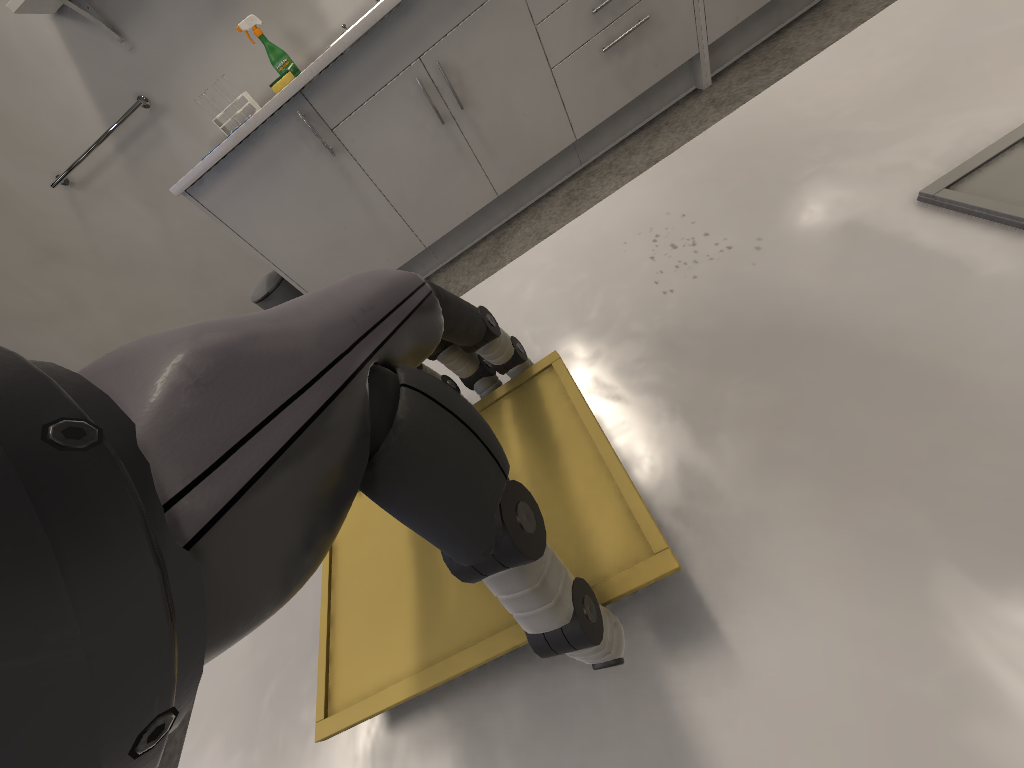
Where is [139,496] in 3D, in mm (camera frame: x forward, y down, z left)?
(40, 12, 39)

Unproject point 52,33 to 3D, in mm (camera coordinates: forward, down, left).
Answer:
(1509, -1387, 1818)

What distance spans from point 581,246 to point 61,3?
2.522 metres

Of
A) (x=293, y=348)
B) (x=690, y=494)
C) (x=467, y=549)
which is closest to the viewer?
(x=293, y=348)

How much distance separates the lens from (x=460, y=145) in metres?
1.629

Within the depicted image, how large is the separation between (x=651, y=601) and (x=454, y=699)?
0.088m

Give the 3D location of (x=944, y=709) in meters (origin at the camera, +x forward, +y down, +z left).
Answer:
(0.096, 0.082, -0.109)

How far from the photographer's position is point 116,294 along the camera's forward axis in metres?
2.181

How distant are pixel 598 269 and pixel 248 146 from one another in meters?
1.796

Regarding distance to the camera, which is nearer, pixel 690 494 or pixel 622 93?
pixel 690 494

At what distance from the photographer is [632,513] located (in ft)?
0.426

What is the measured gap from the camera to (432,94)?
1488 millimetres

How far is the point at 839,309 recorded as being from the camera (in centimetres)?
16.3

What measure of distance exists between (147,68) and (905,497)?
2661 millimetres

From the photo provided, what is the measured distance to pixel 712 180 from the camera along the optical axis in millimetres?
247

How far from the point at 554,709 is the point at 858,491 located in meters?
0.128

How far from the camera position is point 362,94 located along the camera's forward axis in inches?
56.42

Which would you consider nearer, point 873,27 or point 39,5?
point 873,27

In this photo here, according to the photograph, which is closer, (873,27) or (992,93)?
(992,93)

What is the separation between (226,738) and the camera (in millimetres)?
193

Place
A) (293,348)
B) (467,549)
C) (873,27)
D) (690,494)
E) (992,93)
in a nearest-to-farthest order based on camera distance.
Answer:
1. (293,348)
2. (467,549)
3. (690,494)
4. (992,93)
5. (873,27)

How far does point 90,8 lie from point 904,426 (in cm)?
268.5

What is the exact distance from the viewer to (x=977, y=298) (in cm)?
14.1
